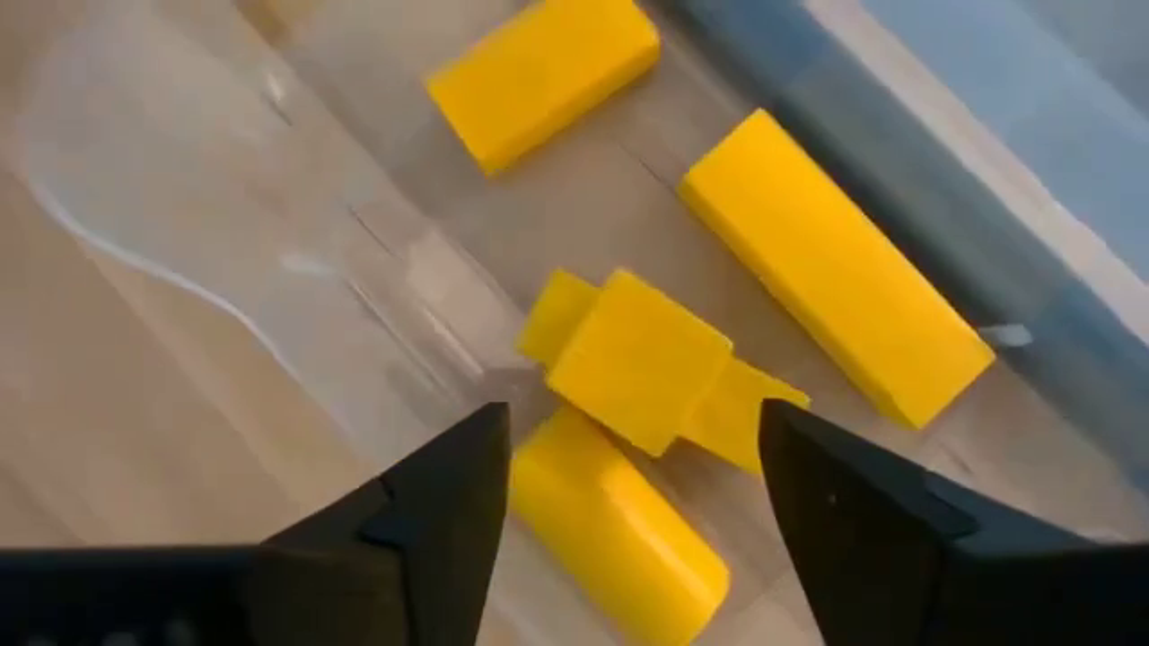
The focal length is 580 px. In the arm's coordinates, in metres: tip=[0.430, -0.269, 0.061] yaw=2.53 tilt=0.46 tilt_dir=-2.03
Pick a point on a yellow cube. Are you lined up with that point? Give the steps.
Yellow cube: pixel (638, 361)
Spot straight below the gripper: (638, 415)
Error right in the image: about 0.000 m
Error up in the image: about 0.012 m
Image right, in the arm's axes = (cos(yaw), sin(yaw)) = (cos(2.53), sin(2.53)) = (-0.819, 0.574)
Image up, in the arm's axes = (-sin(yaw), cos(yaw)) = (-0.574, -0.819)
Move = error right * image right + error up * image up = 0.000 * (-0.819, 0.574) + 0.012 * (-0.574, -0.819) = (-0.007, -0.010) m
Target = tip + move = (0.430, -0.269) + (-0.007, -0.010) = (0.423, -0.279) m
Distance to move = sqrt((-0.007)^2 + (-0.010)^2) = 0.012 m
Lined up (within 0.02 m)? 0.012 < 0.02, so yes
